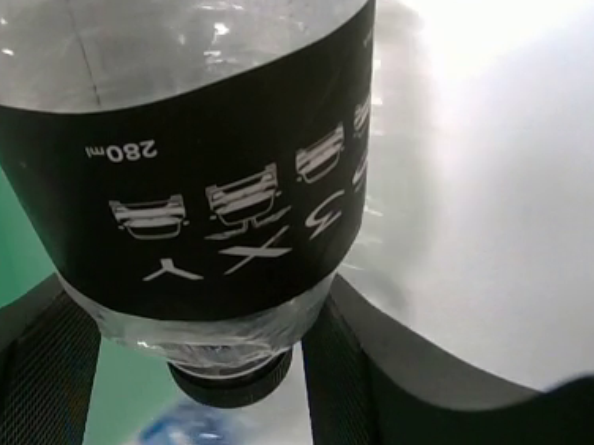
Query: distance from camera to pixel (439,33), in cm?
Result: 40.6 cm
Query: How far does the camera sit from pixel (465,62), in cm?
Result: 40.3 cm
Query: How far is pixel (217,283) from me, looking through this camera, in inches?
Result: 3.5 in
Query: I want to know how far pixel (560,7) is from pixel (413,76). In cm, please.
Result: 9.4 cm
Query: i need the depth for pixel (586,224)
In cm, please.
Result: 39.2 cm
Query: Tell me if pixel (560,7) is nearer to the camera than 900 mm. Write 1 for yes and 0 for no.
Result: 1
